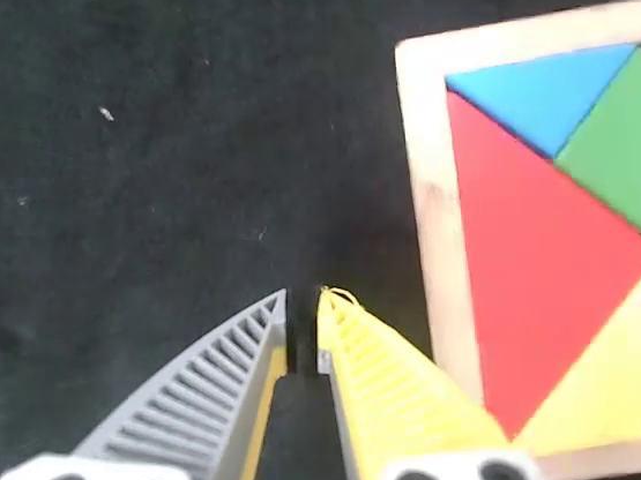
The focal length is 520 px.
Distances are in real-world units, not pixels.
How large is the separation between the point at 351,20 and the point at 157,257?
0.270 feet

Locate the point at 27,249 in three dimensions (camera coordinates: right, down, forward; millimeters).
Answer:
(-81, 3, 145)

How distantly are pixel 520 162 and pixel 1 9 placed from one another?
14.3 centimetres

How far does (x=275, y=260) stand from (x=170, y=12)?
71 millimetres

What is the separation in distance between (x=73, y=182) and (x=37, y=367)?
5.3 centimetres

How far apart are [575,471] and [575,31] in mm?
117

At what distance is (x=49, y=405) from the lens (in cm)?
15.0

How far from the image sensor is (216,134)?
0.141m

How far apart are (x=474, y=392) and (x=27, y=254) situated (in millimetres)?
128

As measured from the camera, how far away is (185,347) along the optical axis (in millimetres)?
147

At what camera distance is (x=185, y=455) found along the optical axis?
81 millimetres

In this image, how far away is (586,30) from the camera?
0.133 metres

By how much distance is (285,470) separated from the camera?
15.1 centimetres

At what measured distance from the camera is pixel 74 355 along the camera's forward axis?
148 mm

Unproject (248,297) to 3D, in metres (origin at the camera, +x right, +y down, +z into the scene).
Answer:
(-0.020, 0.016, 0.145)

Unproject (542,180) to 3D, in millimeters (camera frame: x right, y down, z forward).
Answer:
(58, -15, 136)

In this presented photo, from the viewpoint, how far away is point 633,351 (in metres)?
0.141

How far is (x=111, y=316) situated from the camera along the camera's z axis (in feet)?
0.481
